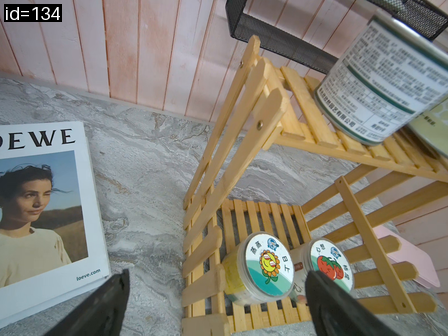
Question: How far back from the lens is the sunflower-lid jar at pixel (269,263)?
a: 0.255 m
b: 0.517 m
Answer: a: 0.255 m

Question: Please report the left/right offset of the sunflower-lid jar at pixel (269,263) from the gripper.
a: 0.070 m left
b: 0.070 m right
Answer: b: 0.070 m right

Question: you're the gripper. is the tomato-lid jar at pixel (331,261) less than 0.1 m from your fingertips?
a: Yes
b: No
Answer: b: No

